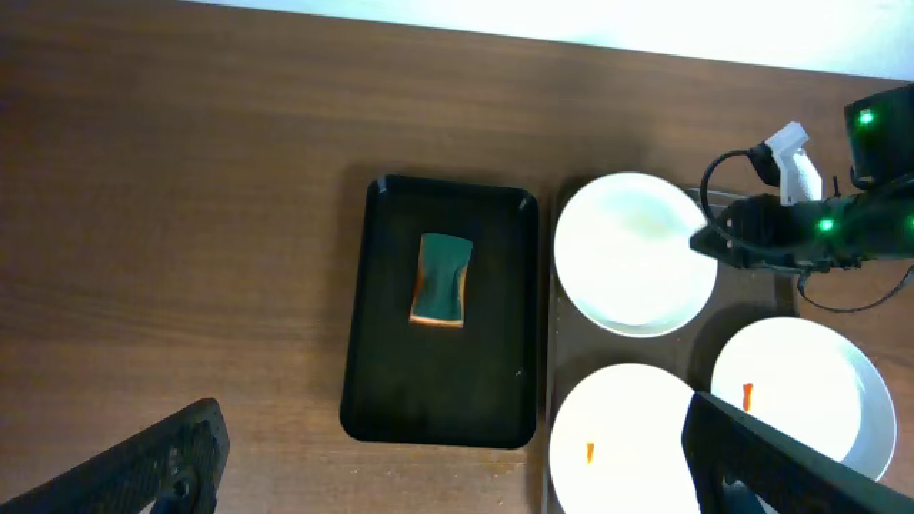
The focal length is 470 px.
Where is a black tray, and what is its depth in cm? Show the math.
Position in the image: (439, 387)
Edge pixels: (436, 442), (451, 183)
Size in the image = sqrt((451 - 436)**2 + (442 - 183)**2) = 259 px
Real size ~ 27.7 cm
Depth = focal length * real size / size in the image = 470 * 27.7 / 259 = 50.3 cm
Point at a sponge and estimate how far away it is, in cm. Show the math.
Position in the image: (446, 250)
Edge pixels: (435, 324), (448, 236)
Size in the image = sqrt((448 - 435)**2 + (324 - 236)**2) = 89 px
Real size ~ 9.6 cm
Depth = focal length * real size / size in the image = 470 * 9.6 / 89 = 50.7 cm
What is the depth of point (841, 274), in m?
0.59
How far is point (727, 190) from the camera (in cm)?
60.0
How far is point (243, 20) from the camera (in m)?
0.58
